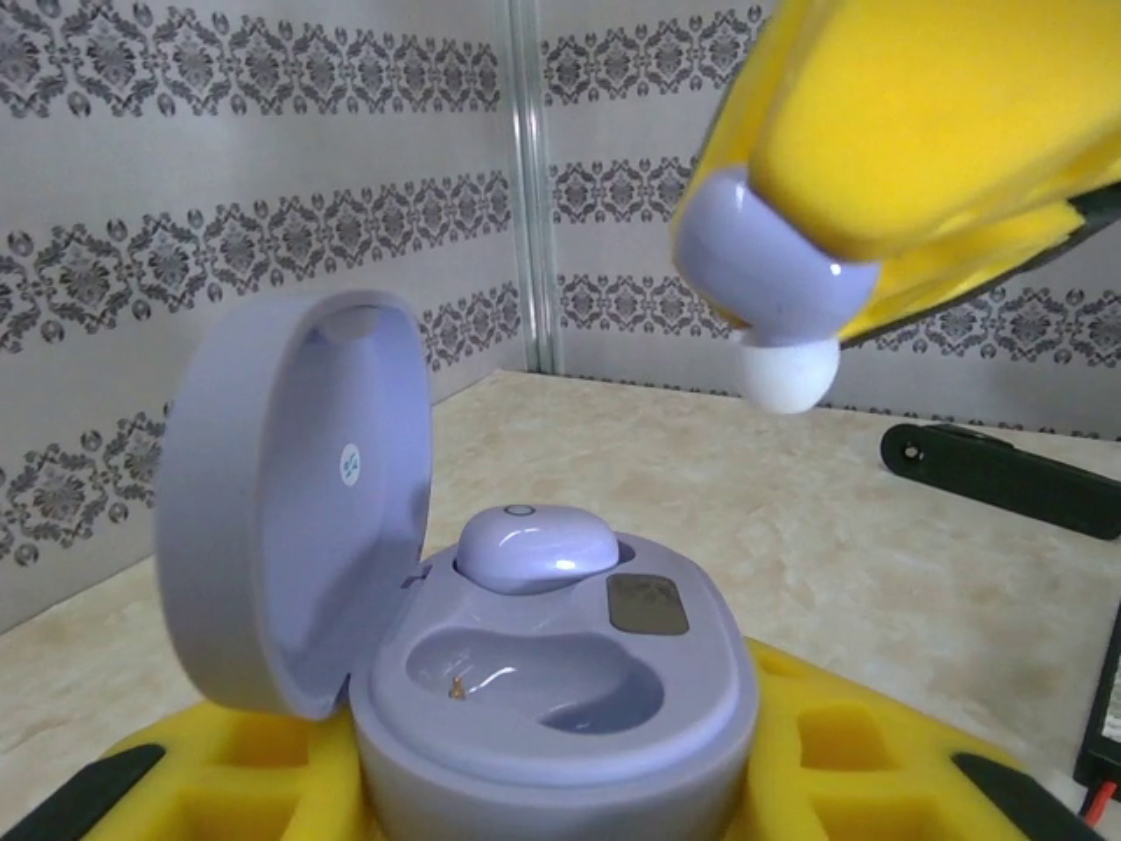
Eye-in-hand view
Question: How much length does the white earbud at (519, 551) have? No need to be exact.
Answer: approximately 0.02 meters

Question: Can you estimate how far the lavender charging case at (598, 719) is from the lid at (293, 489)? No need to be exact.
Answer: approximately 0.04 meters

